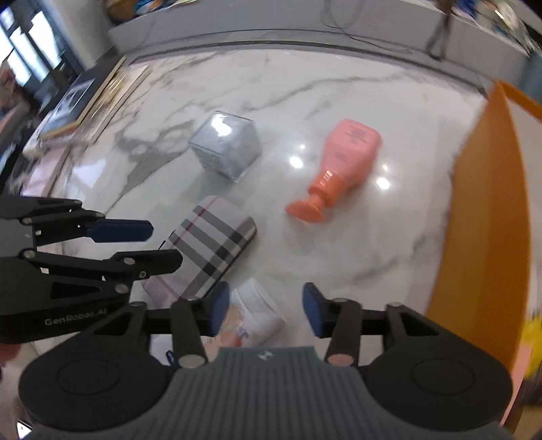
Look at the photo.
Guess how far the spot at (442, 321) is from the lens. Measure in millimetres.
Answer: 126 millimetres
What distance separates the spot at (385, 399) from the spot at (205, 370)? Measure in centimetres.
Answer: 4.1 centimetres
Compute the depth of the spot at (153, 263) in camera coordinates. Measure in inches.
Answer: 5.8 inches
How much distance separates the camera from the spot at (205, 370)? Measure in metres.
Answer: 0.050 metres
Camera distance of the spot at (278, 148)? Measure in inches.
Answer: 9.9 inches
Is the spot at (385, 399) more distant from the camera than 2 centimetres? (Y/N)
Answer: Y
